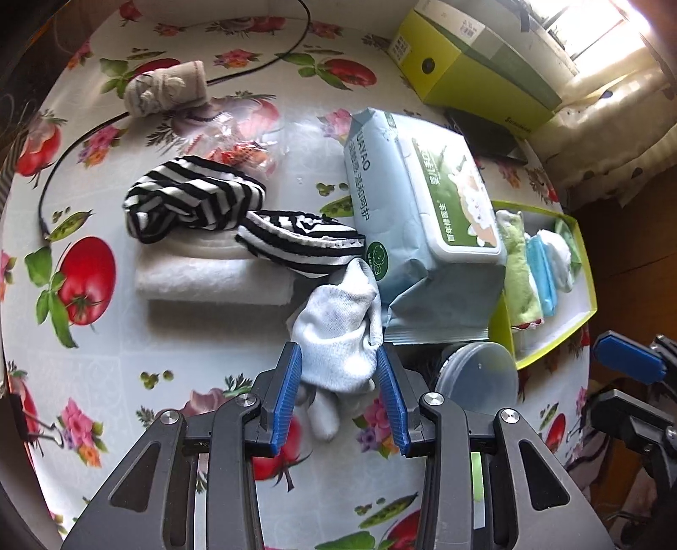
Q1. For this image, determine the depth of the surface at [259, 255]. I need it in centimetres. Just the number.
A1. 13.2

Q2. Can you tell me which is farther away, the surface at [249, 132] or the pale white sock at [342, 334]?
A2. surface at [249, 132]

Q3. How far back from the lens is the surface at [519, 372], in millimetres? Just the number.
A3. 214

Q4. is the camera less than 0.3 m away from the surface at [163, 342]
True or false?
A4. True

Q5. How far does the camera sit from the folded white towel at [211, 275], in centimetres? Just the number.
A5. 13.4

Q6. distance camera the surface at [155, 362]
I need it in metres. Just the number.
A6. 0.132

